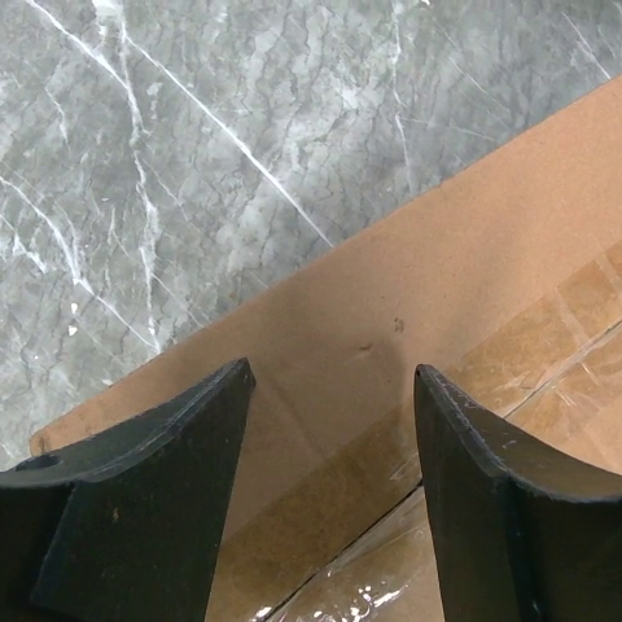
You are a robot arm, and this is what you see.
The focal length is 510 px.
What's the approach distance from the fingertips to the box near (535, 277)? Roughly 4.5 cm
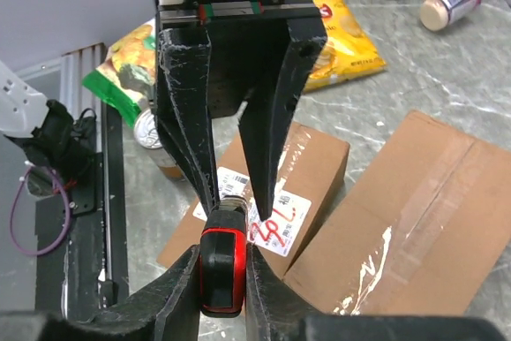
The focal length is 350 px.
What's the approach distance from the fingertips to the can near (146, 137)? Roughly 31.0 cm
